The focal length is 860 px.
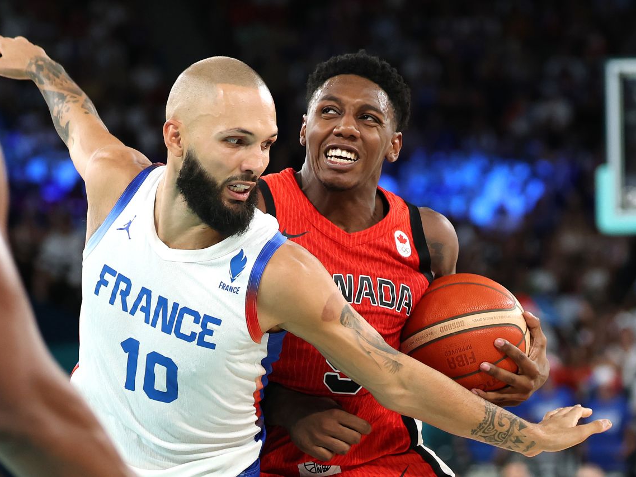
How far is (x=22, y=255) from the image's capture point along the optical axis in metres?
10.6

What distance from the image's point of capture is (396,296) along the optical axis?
3599 millimetres

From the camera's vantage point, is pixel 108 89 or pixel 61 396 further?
pixel 108 89

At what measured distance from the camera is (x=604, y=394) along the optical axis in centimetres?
838

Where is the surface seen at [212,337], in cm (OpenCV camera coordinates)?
(-36, 33, 289)

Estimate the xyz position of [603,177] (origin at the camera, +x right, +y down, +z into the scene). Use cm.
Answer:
(259, -55, 779)

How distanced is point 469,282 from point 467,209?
8740mm

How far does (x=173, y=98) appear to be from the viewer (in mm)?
3069

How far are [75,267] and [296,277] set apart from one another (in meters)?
8.31

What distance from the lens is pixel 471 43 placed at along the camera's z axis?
47.6 ft

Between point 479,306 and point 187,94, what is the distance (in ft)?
4.76

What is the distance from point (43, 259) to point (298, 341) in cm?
790

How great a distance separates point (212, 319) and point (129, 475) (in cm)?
152

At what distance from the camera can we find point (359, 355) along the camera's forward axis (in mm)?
2862

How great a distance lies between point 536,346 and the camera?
11.7ft

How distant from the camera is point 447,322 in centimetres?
347

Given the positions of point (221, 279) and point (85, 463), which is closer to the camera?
point (85, 463)

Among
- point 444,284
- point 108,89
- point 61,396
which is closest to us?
point 61,396

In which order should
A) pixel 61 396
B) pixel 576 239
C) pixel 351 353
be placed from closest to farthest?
1. pixel 61 396
2. pixel 351 353
3. pixel 576 239

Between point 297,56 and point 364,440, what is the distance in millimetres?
12044

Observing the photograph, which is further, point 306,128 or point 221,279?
point 306,128

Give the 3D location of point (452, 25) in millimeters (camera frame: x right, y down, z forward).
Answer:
(2319, -3667, 14784)

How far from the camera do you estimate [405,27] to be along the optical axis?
15.1 meters
